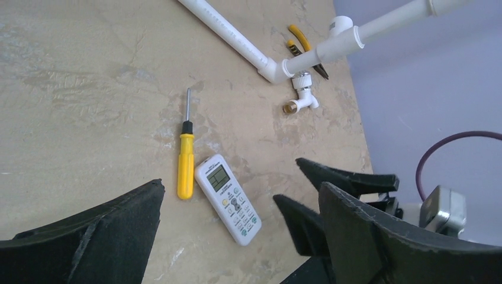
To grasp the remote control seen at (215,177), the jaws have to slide left.
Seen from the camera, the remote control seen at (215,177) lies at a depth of 13.3 inches.
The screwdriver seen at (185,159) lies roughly 7.4 inches from the fingertips.
